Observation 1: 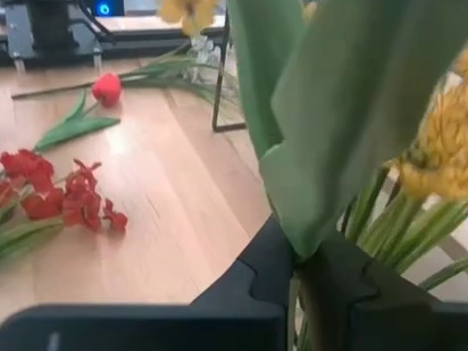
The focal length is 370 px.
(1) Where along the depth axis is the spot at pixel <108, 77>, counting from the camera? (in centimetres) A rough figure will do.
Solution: Approx. 50 cm
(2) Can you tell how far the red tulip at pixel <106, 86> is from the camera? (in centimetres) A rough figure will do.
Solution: Approx. 50 cm
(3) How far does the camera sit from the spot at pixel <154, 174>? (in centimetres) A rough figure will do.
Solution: Approx. 42 cm
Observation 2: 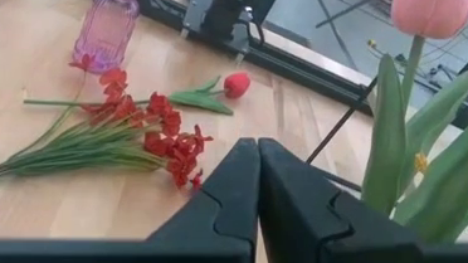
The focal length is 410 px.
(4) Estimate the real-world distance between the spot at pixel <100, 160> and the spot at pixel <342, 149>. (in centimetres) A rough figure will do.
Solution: Approx. 41 cm
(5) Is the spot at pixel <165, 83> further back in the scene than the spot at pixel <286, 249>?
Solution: Yes
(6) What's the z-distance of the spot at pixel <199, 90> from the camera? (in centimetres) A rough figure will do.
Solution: Approx. 58 cm
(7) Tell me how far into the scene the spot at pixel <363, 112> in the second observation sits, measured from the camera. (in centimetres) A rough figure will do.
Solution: Approx. 80 cm
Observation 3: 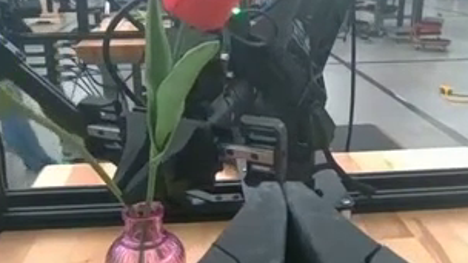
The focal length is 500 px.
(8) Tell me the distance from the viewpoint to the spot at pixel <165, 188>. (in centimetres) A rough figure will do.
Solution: Approx. 36 cm
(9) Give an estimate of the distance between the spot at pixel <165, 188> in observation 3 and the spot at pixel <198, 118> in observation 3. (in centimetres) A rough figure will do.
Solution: Approx. 7 cm
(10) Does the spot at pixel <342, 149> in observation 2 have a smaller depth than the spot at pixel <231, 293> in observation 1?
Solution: No
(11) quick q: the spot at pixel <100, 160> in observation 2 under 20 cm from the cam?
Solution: No
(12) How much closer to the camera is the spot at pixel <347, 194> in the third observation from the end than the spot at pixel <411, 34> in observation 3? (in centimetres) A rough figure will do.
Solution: 480 cm
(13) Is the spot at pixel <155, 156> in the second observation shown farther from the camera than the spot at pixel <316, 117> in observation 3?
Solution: No
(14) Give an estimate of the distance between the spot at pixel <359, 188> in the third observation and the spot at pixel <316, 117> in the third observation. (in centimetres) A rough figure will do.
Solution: Approx. 14 cm
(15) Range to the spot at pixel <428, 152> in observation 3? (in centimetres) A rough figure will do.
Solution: Approx. 76 cm
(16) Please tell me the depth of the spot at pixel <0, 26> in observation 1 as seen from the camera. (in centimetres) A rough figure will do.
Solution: Approx. 62 cm
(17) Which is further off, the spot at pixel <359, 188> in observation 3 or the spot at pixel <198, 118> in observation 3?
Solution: The spot at pixel <359, 188> in observation 3
